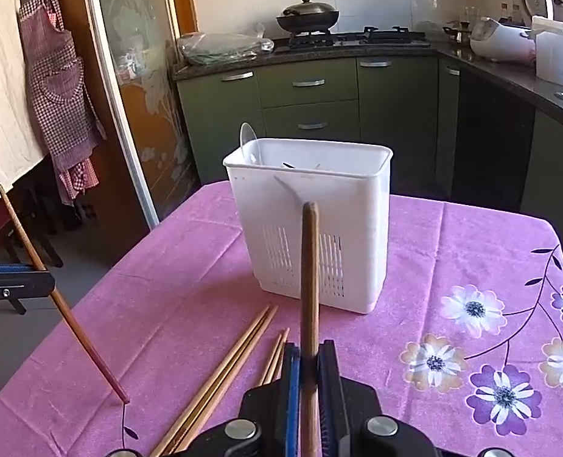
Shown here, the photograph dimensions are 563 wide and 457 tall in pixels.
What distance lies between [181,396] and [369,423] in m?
0.280

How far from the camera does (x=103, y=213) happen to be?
5.034 feet

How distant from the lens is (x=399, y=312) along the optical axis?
1.173ft

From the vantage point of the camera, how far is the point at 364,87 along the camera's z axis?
1.667m

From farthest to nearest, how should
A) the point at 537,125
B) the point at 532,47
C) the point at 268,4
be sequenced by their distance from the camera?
the point at 268,4
the point at 532,47
the point at 537,125

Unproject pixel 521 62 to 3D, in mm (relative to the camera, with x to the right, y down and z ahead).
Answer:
(914, -676, 1143)

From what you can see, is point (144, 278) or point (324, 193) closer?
point (324, 193)

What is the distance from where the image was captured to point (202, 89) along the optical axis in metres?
1.718

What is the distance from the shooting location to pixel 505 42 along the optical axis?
3.620ft

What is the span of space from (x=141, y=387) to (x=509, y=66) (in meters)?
1.462

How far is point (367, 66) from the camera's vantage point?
63.23 inches

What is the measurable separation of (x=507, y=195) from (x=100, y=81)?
1436 millimetres

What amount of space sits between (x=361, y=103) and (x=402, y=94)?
8.18 inches

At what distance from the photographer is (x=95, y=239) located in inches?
80.02

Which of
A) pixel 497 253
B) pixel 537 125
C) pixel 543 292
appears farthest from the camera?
pixel 537 125

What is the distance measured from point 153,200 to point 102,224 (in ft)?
0.975

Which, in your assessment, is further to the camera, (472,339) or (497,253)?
(497,253)

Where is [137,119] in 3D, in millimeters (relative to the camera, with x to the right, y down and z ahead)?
(-583, -451, 1408)

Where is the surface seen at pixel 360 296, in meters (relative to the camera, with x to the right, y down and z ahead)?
(0.075, 0.064, 0.348)

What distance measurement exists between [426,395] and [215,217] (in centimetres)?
40.0

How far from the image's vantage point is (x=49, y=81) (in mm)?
1085

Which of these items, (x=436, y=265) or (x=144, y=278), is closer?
(x=436, y=265)

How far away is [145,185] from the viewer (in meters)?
1.397
